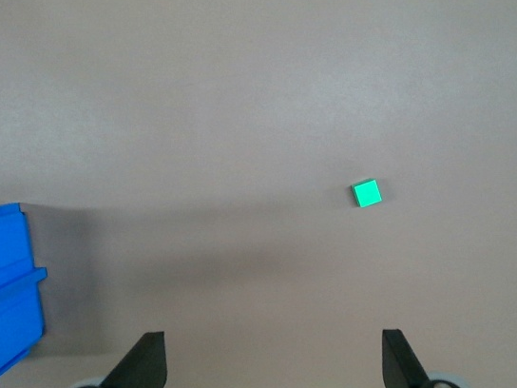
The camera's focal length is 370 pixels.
What horizontal-and-vertical displacement aligns the gripper with the green cube at column 367, row 192? In mm, please. Answer in JSON. Use signs: + is left and up.
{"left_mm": -123, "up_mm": 26}
Tool tip moves 900 mm along its heading. Still short of the green cube at column 367, row 192 afterwards? Answer in JSON.
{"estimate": false}
